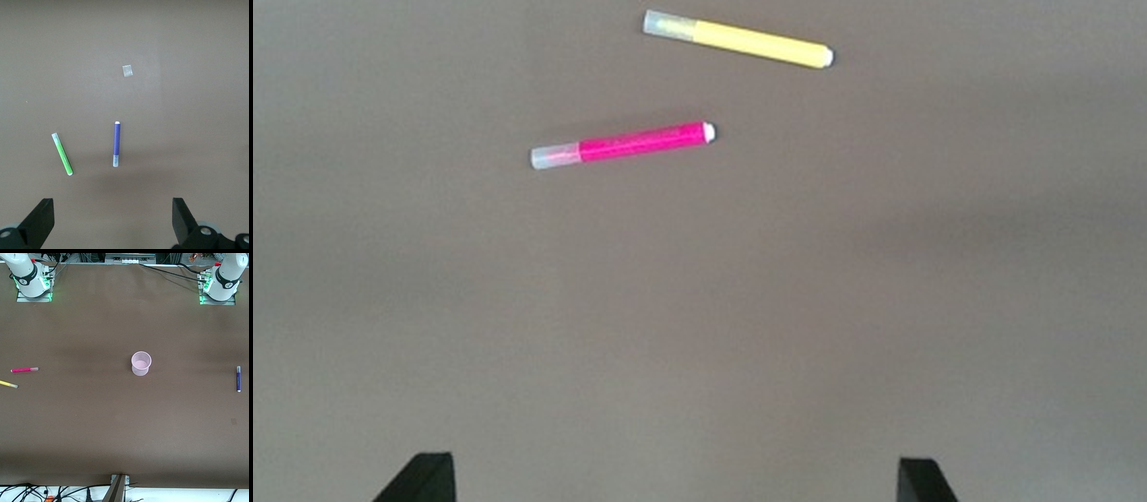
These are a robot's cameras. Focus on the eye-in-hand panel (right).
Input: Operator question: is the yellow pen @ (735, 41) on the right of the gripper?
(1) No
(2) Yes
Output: (2)
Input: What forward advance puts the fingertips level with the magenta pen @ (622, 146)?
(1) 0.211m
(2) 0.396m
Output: (2)
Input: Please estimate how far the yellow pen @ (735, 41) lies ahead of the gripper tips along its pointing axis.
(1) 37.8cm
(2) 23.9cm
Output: (1)
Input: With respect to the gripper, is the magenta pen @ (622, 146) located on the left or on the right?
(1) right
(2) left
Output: (2)
